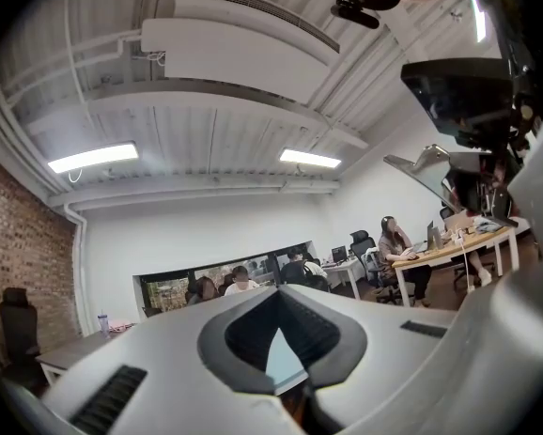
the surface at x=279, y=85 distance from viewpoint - 1.01 m
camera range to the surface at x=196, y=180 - 1.81 m
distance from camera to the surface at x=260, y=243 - 2.59 m
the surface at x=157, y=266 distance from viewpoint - 1.75 m
